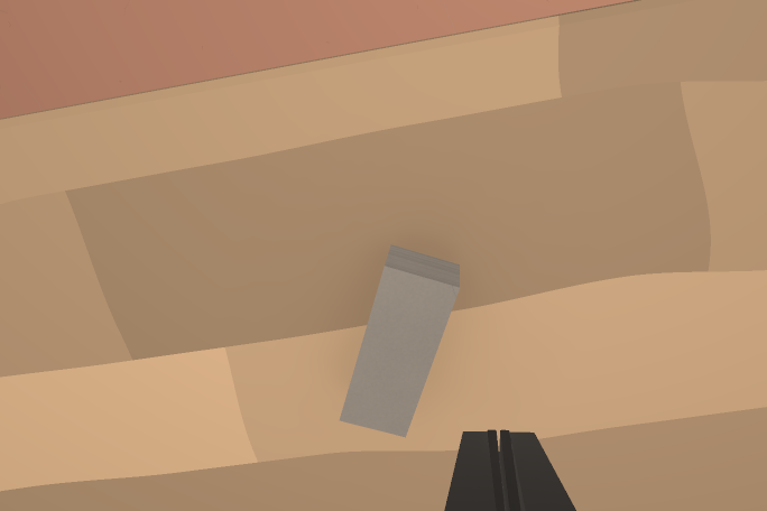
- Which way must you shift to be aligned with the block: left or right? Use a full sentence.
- The block lies to the gripper's left.
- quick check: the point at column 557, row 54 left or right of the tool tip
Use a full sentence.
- Relative to the gripper, the point at column 557, row 54 is on the right.
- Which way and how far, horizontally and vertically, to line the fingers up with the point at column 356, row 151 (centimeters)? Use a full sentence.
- Along its own axes, the gripper should go toward the point at column 356, row 151 by 3.5 cm left and 6.4 cm up.
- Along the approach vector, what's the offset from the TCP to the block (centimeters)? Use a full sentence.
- Depth-wise, along the approach, the block lies in front of the fingers by 2.0 cm.
